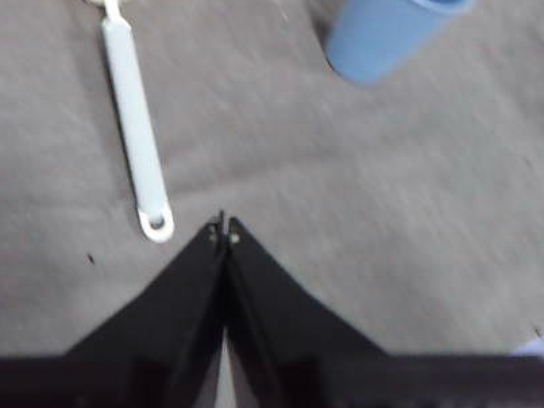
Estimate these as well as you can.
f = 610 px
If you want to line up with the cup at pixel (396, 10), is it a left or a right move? The answer is right.
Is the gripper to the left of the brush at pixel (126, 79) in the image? no
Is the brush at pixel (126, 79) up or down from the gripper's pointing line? It's down.
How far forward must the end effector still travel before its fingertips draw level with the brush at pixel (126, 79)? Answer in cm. Looks like 28.2 cm.
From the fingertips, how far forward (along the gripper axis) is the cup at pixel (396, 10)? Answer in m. Approx. 0.320 m.
